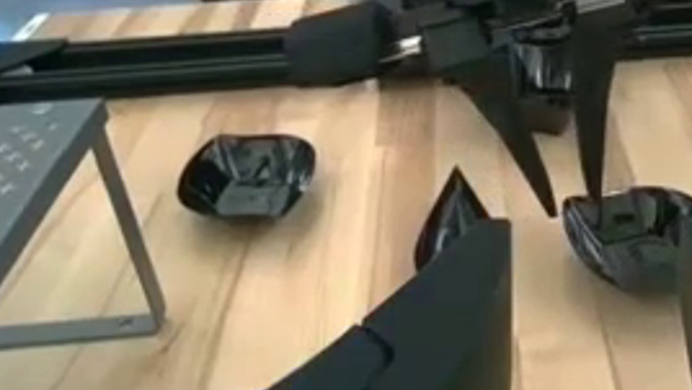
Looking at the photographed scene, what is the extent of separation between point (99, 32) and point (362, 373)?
32.11 inches

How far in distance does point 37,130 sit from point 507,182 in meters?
0.279

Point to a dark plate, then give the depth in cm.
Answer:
[628,236], 44.8 cm

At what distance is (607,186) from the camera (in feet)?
1.713

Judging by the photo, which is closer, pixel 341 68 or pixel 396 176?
pixel 341 68

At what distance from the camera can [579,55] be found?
0.317 metres

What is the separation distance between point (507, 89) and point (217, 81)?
0.418 meters

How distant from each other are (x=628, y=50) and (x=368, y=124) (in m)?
0.222

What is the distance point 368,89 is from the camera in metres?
0.678

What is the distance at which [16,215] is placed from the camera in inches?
13.68

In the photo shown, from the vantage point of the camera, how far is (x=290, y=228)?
1.774 ft

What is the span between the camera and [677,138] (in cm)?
55.2

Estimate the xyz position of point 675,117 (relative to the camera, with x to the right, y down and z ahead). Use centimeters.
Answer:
(23.8, -5.5, 57.4)

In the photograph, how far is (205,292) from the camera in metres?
0.504

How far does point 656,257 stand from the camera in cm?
43.3

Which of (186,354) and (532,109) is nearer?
(186,354)

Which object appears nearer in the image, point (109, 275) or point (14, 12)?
point (109, 275)

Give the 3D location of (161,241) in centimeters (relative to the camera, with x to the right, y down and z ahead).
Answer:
(-10.9, 2.7, 55.3)
